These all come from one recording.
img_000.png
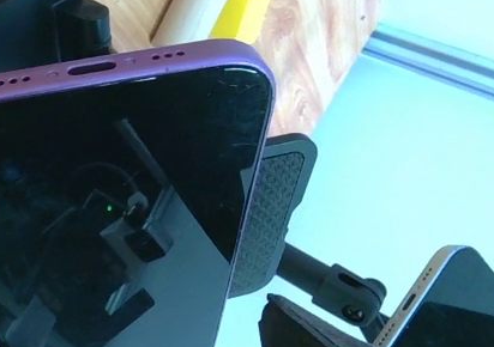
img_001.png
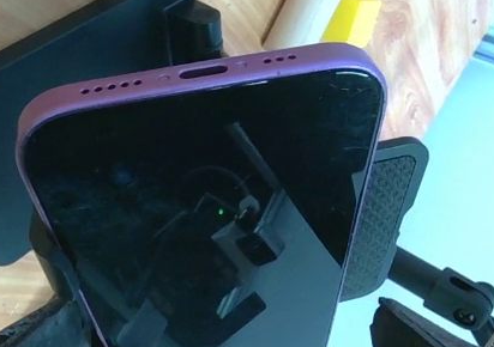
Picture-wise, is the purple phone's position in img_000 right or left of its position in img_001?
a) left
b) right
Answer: a
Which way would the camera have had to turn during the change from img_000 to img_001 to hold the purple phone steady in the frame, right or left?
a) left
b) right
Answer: b
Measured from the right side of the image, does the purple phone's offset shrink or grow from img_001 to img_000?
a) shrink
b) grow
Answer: b
